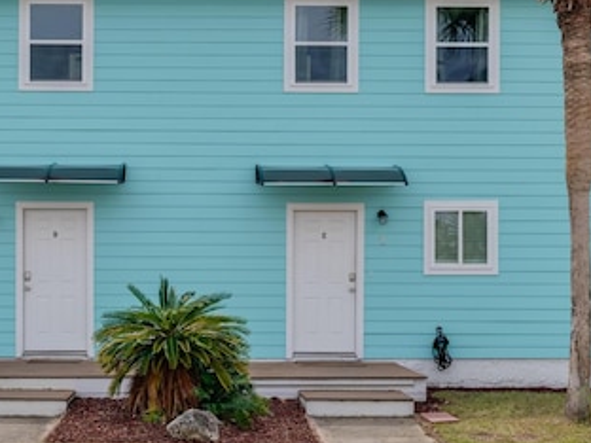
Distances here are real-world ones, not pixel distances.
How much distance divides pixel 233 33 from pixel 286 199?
2367 mm

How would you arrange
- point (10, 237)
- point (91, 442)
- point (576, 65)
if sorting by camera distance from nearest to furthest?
1. point (91, 442)
2. point (576, 65)
3. point (10, 237)

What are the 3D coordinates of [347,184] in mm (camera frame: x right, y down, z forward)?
(664, -475, 11926)

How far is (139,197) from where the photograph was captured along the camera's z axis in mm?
12002

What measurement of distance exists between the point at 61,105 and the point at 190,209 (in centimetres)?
223

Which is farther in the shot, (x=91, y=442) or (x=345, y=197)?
(x=345, y=197)

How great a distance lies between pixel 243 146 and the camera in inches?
481

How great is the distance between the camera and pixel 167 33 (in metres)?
12.2

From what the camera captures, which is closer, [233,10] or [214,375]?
[214,375]

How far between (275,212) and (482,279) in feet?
9.62

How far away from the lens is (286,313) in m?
12.1

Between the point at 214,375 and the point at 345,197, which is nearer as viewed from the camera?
the point at 214,375

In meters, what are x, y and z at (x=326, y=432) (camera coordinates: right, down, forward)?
(0.31, 2.14, 9.05)

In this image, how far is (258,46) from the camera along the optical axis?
12332 mm

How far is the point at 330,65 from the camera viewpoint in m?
12.5

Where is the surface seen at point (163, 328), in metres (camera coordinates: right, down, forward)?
(-1.32, 1.07, 8.90)

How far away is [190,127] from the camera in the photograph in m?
12.2

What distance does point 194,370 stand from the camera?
8.99 meters

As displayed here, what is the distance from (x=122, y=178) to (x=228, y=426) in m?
4.11

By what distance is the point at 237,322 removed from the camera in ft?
30.6

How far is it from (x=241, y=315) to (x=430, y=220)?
2866 mm

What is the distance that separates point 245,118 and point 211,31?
127 cm

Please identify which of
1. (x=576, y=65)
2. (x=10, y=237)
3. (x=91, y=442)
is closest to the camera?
(x=91, y=442)
